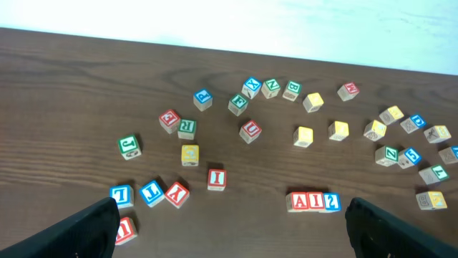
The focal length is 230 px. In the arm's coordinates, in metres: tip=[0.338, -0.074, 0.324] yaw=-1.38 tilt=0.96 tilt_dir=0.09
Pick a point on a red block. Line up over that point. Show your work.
Red block: pixel (127, 229)
Going straight down, the gripper lands at: (198, 243)
Offset right in the image: about -0.111 m
Offset up in the image: about 0.016 m
Image right, in the arm's axes = (cos(yaw), sin(yaw)) = (cos(-1.38), sin(-1.38)) = (0.190, -0.982)
Image up, in the arm's axes = (-sin(yaw), cos(yaw)) = (0.982, 0.190)
Move = offset right * image right + offset up * image up = -0.111 * (0.190, -0.982) + 0.016 * (0.982, 0.190) = (-0.005, 0.112) m
Target = tip + move = (0.338, -0.074) + (-0.005, 0.112) = (0.333, 0.038) m
Distance to move = sqrt((-0.005)^2 + 0.112^2) = 0.112 m
Already lined up (within 0.02 m)? 0.112 >= 0.02, so no
